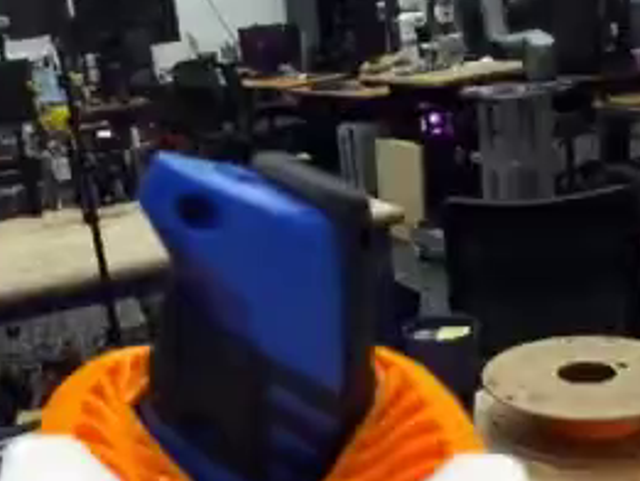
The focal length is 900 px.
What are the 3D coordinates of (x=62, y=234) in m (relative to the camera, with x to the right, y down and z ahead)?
(-0.699, -0.017, 2.389)

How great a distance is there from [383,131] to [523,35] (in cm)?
92.1

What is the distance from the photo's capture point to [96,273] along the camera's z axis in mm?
1980

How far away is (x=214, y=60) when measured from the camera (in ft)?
17.950

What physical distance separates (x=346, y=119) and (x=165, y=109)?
3.547 feet

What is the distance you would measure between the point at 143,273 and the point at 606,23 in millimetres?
3410

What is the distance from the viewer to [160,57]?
6.078 m

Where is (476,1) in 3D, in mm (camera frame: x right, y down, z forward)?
(808, -1246, 4879)

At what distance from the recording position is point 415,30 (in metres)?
5.287

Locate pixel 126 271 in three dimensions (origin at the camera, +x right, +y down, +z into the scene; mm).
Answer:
(-436, 69, 1985)

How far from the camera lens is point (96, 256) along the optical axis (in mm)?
2093

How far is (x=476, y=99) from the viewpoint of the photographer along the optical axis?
410.9cm

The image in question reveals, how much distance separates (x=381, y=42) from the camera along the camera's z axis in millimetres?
5658

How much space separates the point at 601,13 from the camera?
4.575 meters

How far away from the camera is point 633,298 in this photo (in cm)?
193.2
